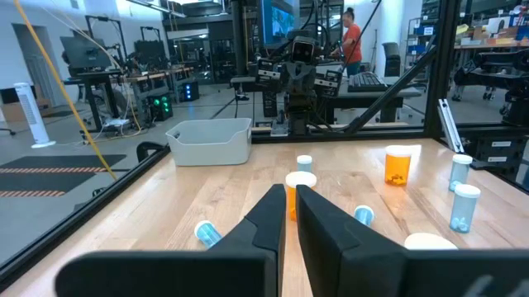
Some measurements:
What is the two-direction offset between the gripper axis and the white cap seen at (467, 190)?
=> You'd move 24.5cm to the right and 10.8cm down.
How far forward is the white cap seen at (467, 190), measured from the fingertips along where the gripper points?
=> About 20.5cm.
